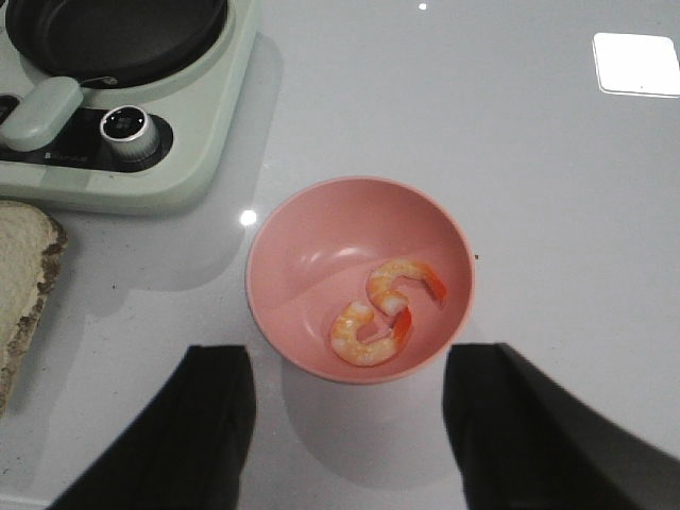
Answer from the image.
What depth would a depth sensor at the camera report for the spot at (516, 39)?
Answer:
0.483 metres.
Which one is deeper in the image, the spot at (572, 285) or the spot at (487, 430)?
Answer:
The spot at (572, 285).
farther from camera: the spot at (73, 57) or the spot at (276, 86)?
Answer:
The spot at (276, 86).
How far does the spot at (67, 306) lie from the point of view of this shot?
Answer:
0.366 metres.
